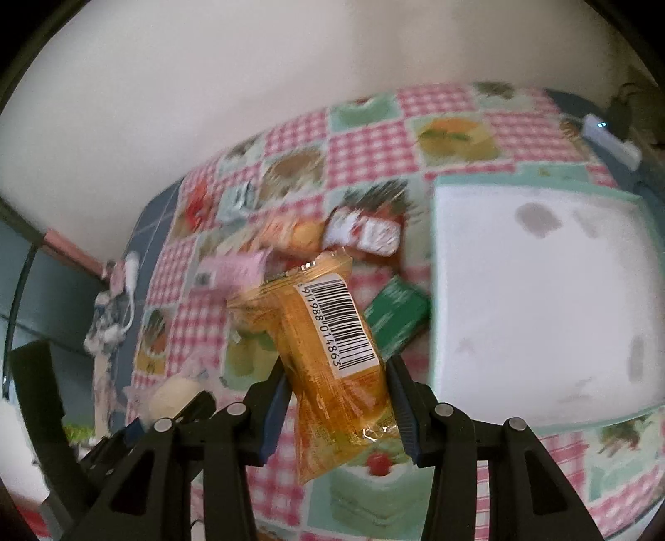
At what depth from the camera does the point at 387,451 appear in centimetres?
17.1

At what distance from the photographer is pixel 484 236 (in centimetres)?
20.6

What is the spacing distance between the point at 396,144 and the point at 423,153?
0.04 meters

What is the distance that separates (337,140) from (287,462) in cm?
41.2

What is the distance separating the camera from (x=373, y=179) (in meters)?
0.28

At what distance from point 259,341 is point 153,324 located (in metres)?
0.25

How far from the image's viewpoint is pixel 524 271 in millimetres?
180

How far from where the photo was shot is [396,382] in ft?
0.30

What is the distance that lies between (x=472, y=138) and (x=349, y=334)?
0.32 m

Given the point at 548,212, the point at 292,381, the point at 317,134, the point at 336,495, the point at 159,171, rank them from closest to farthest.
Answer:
1. the point at 292,381
2. the point at 336,495
3. the point at 548,212
4. the point at 317,134
5. the point at 159,171

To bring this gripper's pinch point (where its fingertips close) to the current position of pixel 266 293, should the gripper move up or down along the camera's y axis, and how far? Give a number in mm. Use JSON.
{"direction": "up", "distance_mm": 36}

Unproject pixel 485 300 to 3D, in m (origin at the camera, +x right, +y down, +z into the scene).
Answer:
(0.122, 0.006, 0.186)

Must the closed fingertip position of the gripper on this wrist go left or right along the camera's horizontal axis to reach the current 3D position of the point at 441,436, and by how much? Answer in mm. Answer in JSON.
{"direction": "right", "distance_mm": 31}

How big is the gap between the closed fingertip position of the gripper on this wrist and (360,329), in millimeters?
29

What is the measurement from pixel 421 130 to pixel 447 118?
49mm

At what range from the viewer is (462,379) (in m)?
0.17

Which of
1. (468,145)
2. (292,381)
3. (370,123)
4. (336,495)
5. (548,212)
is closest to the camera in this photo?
(292,381)

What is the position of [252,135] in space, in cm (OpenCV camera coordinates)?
(-18.4, -34.1, 45.7)

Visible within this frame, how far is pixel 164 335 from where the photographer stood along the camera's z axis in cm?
32.5

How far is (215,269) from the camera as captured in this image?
24.4 cm

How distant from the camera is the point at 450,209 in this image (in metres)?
0.23

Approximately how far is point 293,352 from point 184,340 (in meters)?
0.28

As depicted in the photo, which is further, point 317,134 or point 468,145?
point 317,134

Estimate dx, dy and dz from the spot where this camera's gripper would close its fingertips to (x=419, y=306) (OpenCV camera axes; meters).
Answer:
(0.061, -0.026, 0.057)

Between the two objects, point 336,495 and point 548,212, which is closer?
point 336,495

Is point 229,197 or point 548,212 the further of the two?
point 229,197

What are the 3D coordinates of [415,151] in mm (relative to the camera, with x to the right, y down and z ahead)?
(99, -180, 279)
